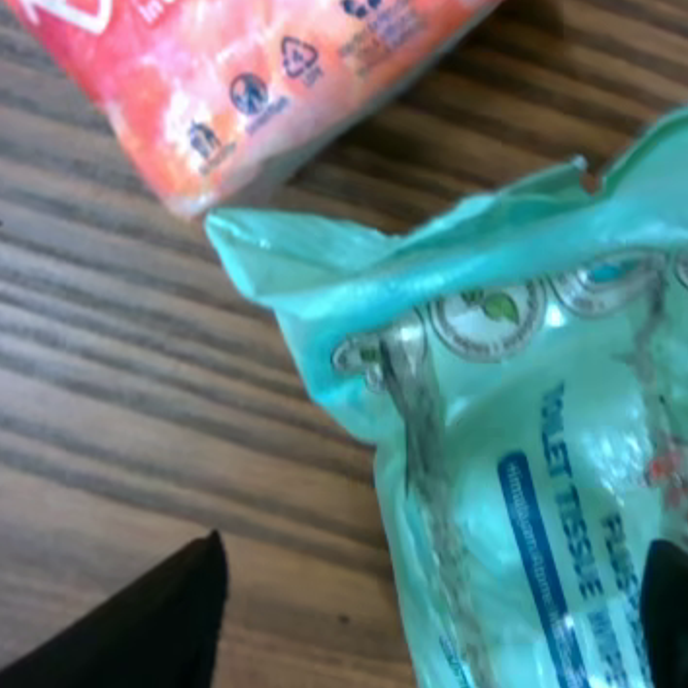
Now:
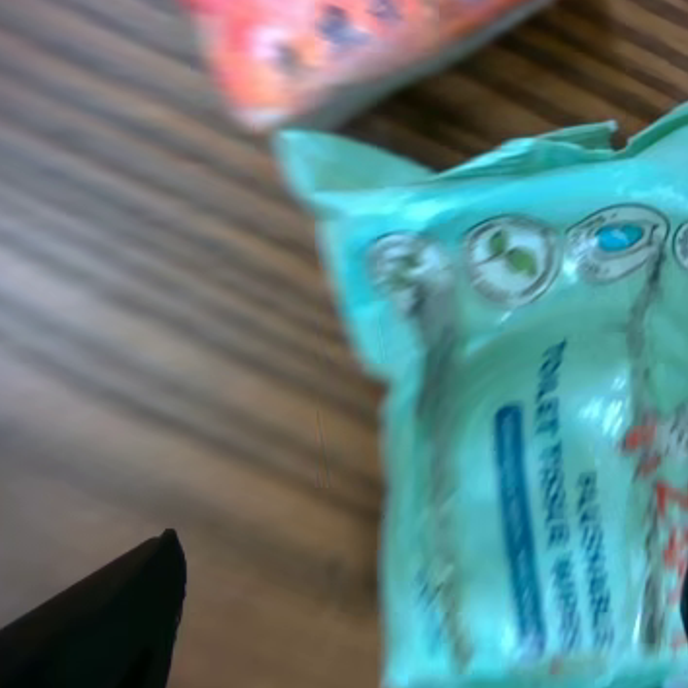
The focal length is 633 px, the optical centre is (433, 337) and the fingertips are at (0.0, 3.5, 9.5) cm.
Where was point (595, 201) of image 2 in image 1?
[578, 252]
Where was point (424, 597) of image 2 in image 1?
[450, 658]
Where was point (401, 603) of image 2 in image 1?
[430, 662]
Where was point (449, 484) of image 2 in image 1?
[458, 543]
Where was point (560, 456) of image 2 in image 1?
[577, 500]
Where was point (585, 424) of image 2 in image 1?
[601, 463]
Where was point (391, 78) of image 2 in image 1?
[325, 134]
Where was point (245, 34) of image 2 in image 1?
[154, 120]
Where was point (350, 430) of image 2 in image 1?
[340, 487]
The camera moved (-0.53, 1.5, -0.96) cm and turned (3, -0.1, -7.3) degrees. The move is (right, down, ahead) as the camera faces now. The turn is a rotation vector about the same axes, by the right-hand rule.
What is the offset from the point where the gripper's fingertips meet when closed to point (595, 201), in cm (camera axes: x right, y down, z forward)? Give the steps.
In image 1: (578, 252)
Lens distortion: small
With the camera's turn undone = (578, 252) rotated by (-3, 0.1, 7.3) degrees = (586, 304)
Shift in y = 304 - 201 = 103 px
Pixels from centre = 304 - 337 = -33 px
Depth = (focal length × move down - pixels from centre × move ahead) / shift = (633 × 1.5 - (-33) × (-0.96)) / 103 = (949.5 - 31.68) / 103 = 917.82 / 103 = 8.9 cm
Right of the camera = (x - centre x) × depth / focal length = (595 - 433) × 8.9 / 633 = 2.3 cm
Down from the camera = (y - centre y) × depth / focal length = (201 - 337) × 8.9 / 633 = -1.9 cm
From the fingertips = (right, down, depth) - fingertips = (2.3, -1.9, 8.9) - (0.0, 3.5, 9.5) = (2.3, -5.4, -0.6) cm
Would the fingertips close on that exact spot? no
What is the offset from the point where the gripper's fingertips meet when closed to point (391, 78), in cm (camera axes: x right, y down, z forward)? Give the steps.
In image 1: (325, 134)
Lens distortion: small
With the camera's turn undone = (325, 134) rotated by (-3, 0.1, 7.3) degrees = (352, 158)
Shift in y = 158 - 78 = 80 px
Pixels from centre = 158 - 337 = -179 px
Depth = (focal length × move down - pixels from centre × move ahead) / shift = (633 × 1.5 - (-179) × (-0.96)) / 80 = (949.5 - 171.84) / 80 = 777.66 / 80 = 9.7 cm
Right of the camera = (x - centre x) × depth / focal length = (391 - 433) × 9.7 / 633 = -0.6 cm
Down from the camera = (y - centre y) × depth / focal length = (78 - 337) × 9.7 / 633 = -4.0 cm
From the fingertips = (right, down, depth) - fingertips = (-0.6, -4.0, 9.7) - (0.0, 3.5, 9.5) = (-0.6, -7.5, 0.2) cm
Would the fingertips close on that exact spot? no
